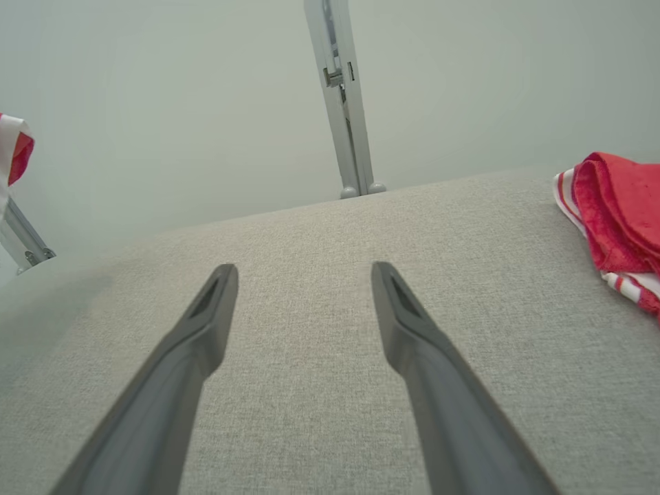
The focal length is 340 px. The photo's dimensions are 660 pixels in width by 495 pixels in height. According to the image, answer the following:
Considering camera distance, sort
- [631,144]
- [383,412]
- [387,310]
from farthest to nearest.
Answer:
[631,144] > [383,412] > [387,310]

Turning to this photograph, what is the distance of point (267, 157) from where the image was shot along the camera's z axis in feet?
2.621

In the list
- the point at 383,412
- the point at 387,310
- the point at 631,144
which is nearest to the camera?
the point at 387,310

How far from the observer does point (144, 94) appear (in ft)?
2.405

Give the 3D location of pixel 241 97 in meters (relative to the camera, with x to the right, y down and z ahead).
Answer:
(-0.194, -0.331, 0.731)

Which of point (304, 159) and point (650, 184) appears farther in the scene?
point (304, 159)

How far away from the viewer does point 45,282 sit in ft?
1.495

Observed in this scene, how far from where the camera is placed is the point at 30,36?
672mm

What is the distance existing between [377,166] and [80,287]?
2.062 feet

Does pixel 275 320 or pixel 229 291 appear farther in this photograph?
pixel 275 320

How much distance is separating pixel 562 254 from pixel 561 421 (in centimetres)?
14.4

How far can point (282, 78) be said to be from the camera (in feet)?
2.316

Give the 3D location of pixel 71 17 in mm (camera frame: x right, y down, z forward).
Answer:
(-554, -499, 652)

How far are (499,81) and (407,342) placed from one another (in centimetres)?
75.2

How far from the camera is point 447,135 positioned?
745 mm

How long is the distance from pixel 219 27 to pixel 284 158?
29.8 centimetres

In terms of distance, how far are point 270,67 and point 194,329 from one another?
73.9 centimetres

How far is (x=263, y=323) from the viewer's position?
0.912 ft

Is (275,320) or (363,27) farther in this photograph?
(363,27)

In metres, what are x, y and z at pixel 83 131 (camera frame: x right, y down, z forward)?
(-0.623, -0.295, 0.787)

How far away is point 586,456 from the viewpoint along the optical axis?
0.552 feet

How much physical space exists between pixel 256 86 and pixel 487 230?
59.4 centimetres

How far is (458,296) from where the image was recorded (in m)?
0.263
